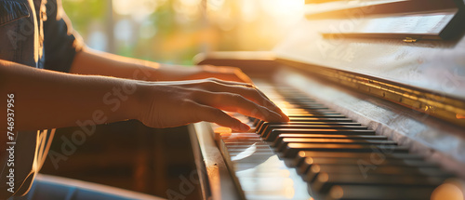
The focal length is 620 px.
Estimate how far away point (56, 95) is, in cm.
42.7
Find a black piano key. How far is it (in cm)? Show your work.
Location: (373, 171)
Edges: (302, 175), (449, 173)
Size in pixels = √((449 − 302)² + (175 − 173)²) = 147 px
Real size ≈ 8.5 cm
Distance = focal length × real size / size in pixels = 620 × 8.5 / 147 = 35.9 cm
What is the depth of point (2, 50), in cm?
52.3
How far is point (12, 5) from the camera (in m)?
0.523
